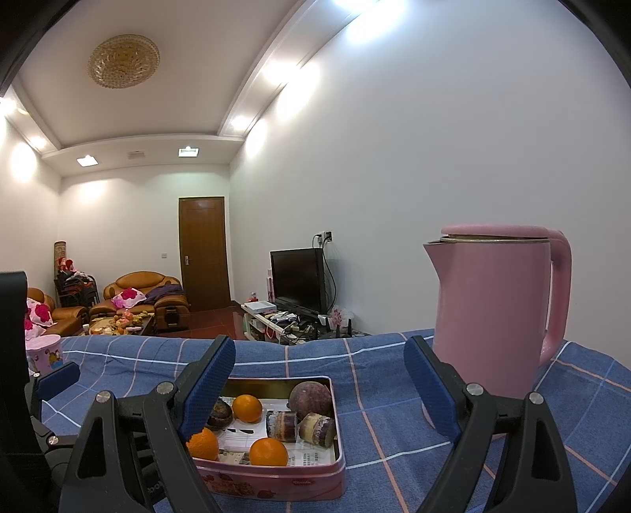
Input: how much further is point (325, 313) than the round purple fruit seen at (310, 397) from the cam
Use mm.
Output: 1411 millimetres
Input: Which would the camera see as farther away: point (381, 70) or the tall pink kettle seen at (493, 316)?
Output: Point (381, 70)
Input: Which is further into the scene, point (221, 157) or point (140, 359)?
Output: Point (221, 157)
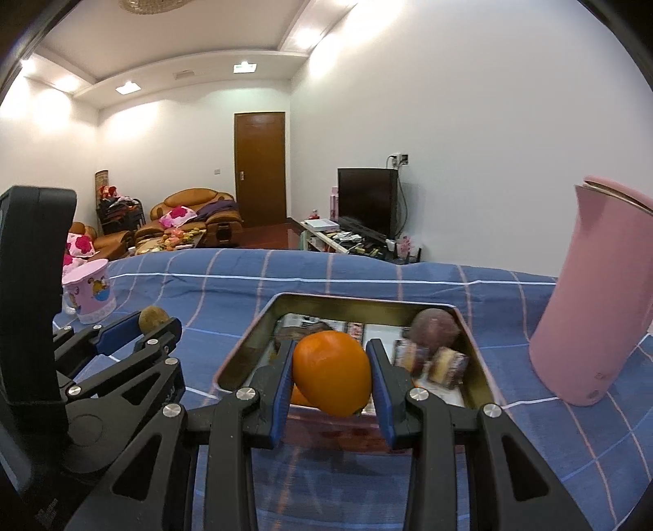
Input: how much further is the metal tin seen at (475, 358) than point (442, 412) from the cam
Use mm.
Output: 112 millimetres
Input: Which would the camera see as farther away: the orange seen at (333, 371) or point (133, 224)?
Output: Point (133, 224)
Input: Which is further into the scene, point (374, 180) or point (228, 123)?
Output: Point (228, 123)
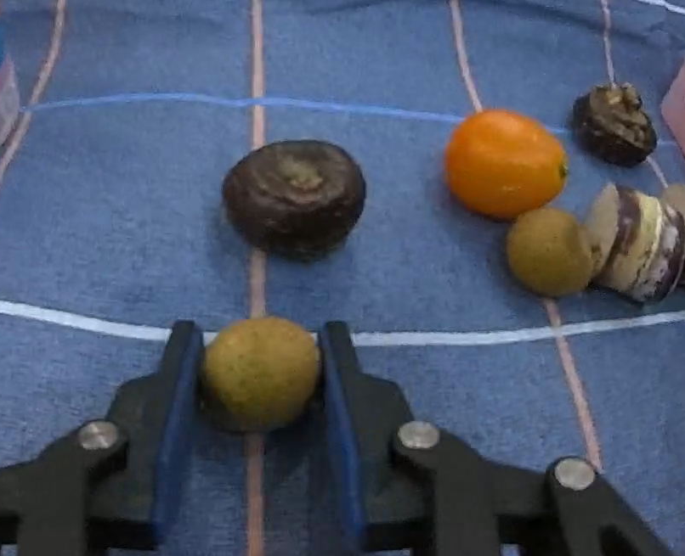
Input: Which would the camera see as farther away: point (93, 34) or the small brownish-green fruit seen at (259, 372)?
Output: Point (93, 34)
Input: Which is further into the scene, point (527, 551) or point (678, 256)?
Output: Point (678, 256)
